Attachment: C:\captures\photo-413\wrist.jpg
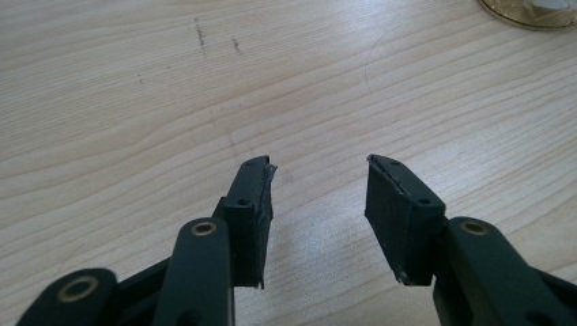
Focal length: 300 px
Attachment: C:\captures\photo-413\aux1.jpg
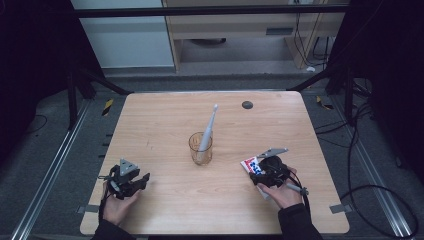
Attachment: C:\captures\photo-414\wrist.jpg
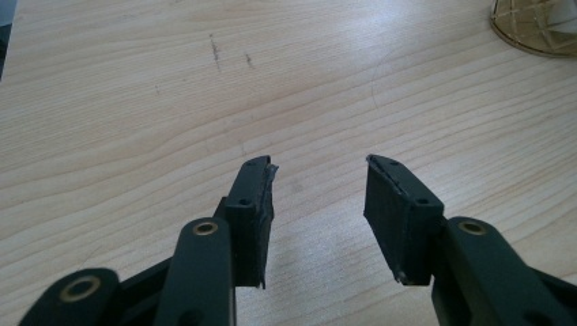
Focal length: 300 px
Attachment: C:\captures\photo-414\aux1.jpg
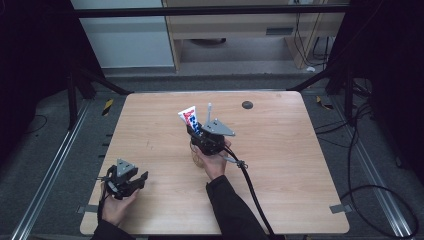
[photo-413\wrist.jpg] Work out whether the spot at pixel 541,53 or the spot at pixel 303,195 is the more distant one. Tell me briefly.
the spot at pixel 541,53
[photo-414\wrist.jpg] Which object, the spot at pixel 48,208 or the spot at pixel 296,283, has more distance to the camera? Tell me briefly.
My answer is the spot at pixel 48,208.
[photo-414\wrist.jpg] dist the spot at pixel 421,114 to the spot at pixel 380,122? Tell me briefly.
It's about 2.4 cm.
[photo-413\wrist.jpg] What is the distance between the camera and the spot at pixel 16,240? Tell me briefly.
It's about 13.8 cm away.
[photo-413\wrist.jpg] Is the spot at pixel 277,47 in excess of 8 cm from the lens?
Yes
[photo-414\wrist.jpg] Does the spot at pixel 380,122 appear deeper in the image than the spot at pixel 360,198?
Yes
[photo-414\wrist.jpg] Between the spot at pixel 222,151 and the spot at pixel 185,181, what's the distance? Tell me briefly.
roughly 2.5 cm
